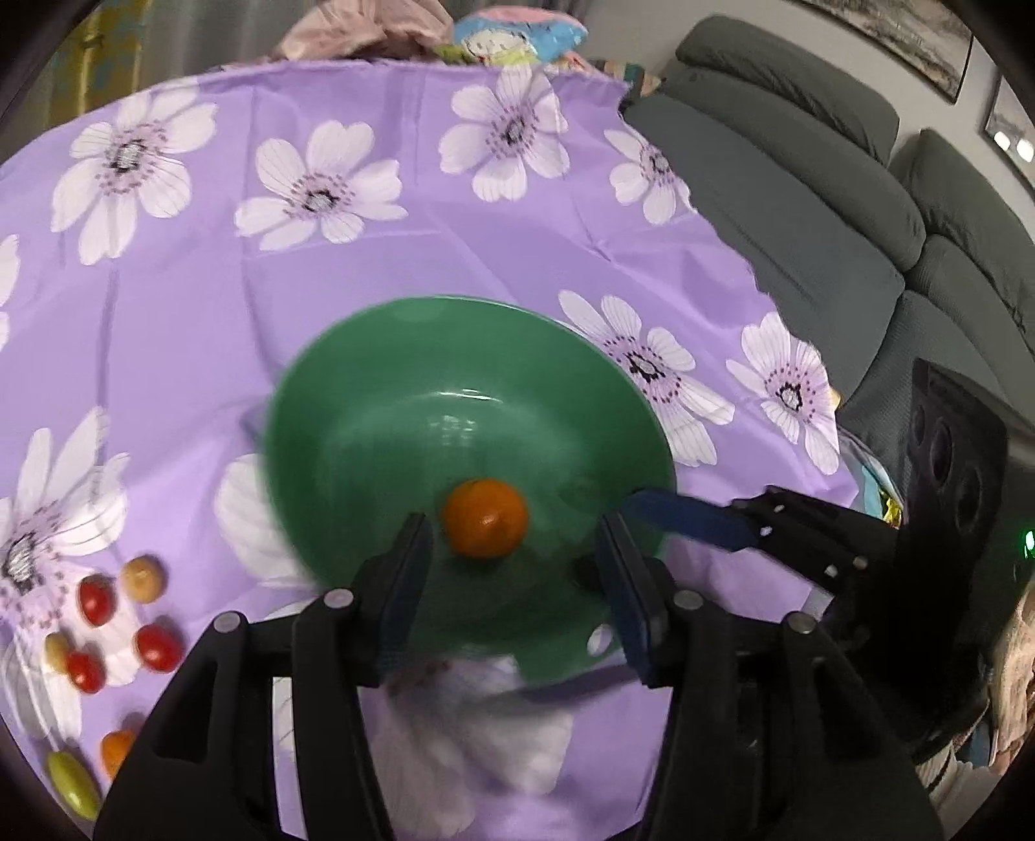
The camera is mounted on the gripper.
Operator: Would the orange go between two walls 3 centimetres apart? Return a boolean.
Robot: False
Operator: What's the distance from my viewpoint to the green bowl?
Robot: Roughly 23.6 centimetres from the viewpoint.
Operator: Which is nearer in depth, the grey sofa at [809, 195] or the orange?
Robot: The orange is the nearer one.
